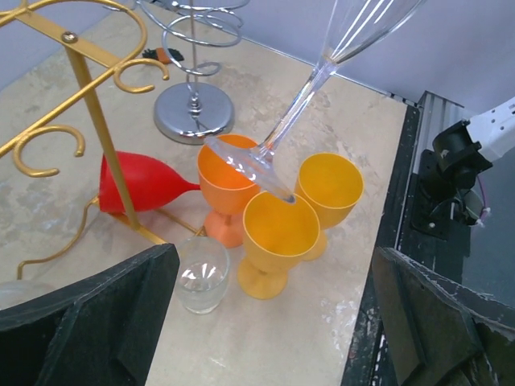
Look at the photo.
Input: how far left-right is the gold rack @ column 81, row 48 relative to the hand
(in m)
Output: Just about 0.131 m to the left.
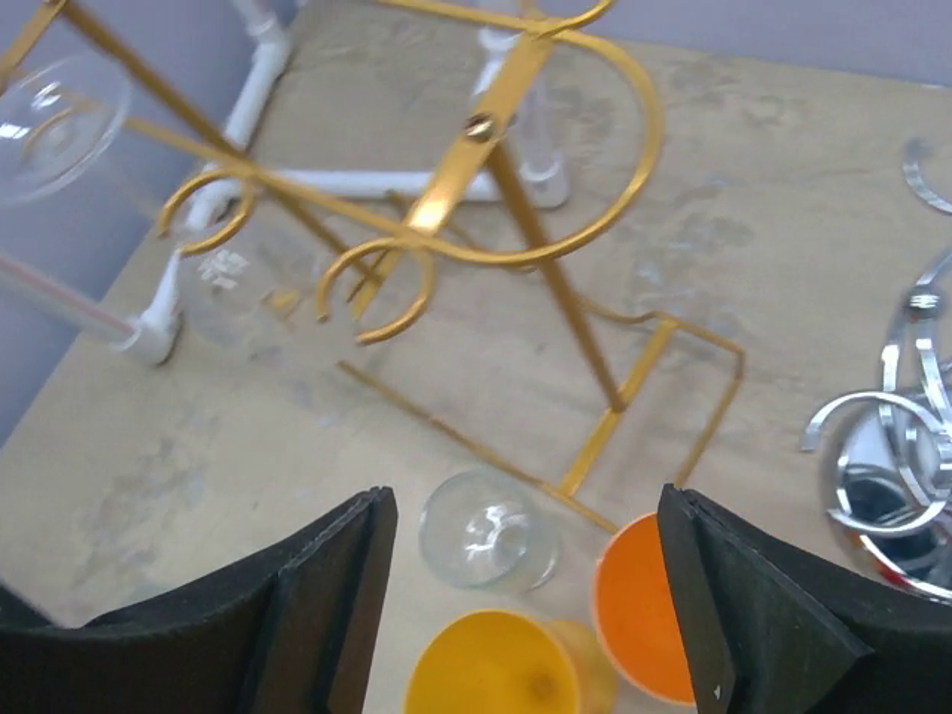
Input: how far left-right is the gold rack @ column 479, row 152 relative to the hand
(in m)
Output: Just about 0.015 m to the left.
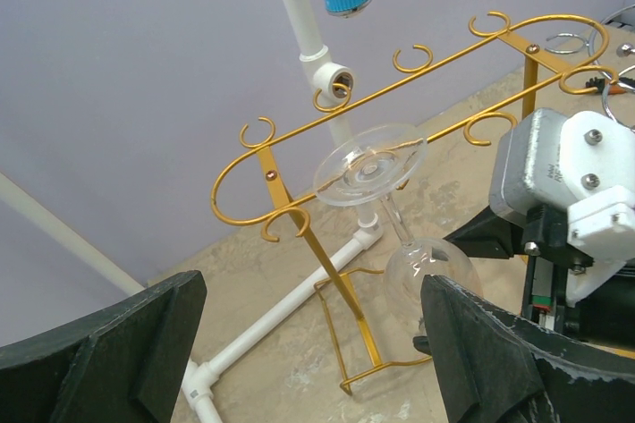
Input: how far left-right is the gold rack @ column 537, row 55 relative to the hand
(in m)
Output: Just about 0.169 m to the right.
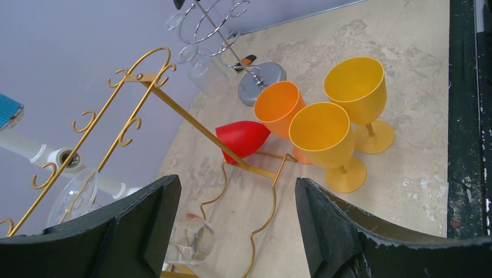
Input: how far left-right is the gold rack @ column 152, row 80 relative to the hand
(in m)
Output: Just about 0.109 m to the left.
